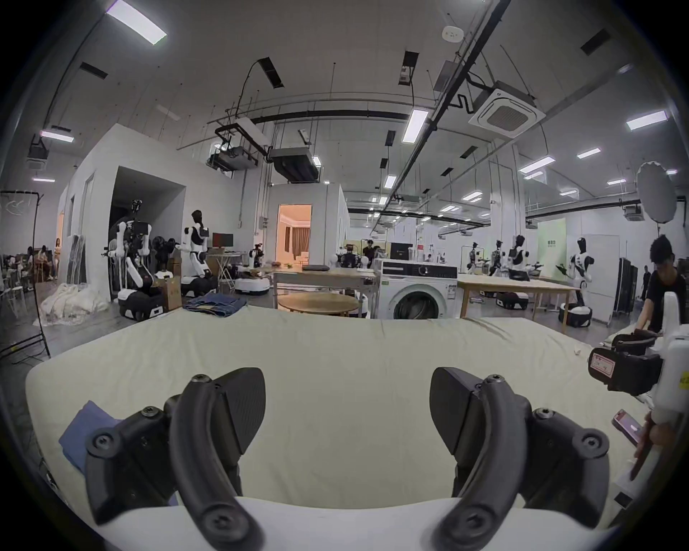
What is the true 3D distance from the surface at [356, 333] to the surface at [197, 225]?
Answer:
~357.4 cm
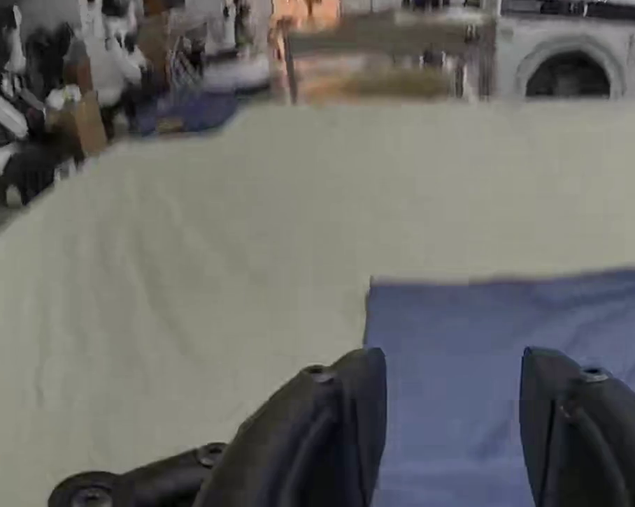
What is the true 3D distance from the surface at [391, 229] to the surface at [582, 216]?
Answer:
~25.0 cm
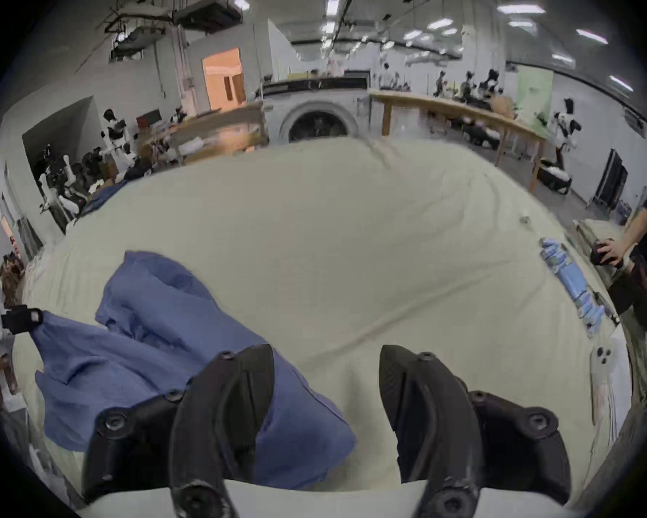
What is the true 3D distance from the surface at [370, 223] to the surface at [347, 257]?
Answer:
~8.1 cm
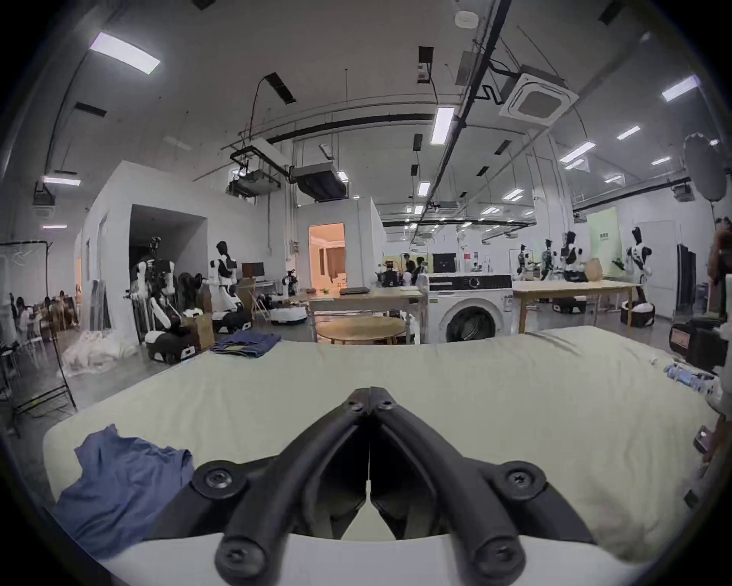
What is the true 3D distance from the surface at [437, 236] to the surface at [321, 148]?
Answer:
~512.9 cm
